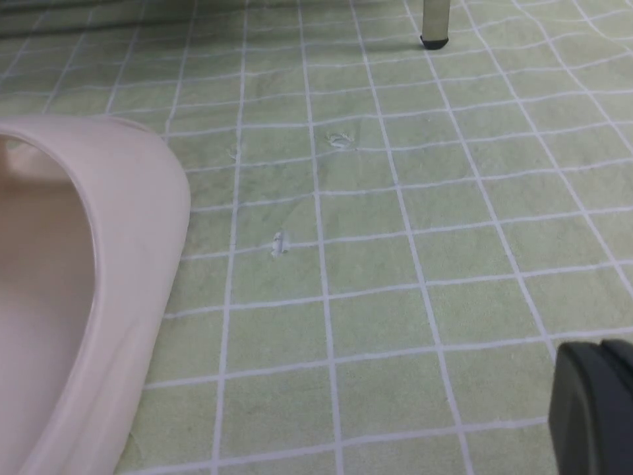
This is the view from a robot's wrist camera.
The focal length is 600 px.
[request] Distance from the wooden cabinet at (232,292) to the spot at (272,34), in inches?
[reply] no wooden cabinet in this image
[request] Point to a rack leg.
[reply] (435,27)
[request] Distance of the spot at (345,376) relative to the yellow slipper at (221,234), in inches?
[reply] can't see any yellow slipper
